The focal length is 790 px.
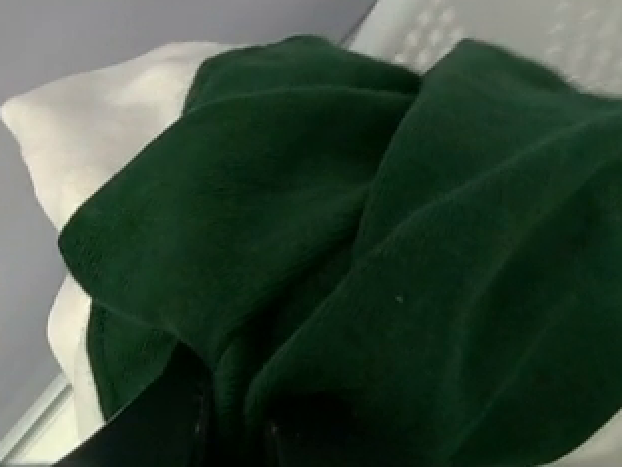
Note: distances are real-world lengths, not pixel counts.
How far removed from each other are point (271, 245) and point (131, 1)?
0.245 metres

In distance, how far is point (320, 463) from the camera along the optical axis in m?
0.080

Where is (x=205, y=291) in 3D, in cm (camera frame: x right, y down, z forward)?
(-1.5, 0.8, 10.6)

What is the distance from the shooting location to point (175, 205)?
118 millimetres

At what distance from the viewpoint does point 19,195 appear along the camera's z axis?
1.121 ft

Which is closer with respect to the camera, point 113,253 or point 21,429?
point 113,253

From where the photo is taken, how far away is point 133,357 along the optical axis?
0.123 metres

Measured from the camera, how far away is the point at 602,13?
13.33 inches

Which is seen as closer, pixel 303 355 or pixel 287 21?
pixel 303 355

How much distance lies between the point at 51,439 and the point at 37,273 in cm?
9.8

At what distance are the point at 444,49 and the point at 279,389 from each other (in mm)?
269

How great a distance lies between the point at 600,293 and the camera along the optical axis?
13.5cm

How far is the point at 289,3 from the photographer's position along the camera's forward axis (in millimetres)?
412

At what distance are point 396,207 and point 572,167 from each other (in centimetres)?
3.6

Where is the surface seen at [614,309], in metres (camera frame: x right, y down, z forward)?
(0.051, 0.013, 0.136)

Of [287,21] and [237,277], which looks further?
[287,21]

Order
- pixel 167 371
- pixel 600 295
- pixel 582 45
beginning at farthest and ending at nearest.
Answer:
pixel 582 45 > pixel 600 295 > pixel 167 371

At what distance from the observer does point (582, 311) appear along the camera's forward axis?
0.438 ft

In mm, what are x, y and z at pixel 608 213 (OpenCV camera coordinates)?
(51, -3, 139)

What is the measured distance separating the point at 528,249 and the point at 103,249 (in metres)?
0.068

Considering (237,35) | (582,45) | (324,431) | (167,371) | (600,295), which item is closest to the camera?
(324,431)

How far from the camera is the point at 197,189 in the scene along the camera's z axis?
119 mm
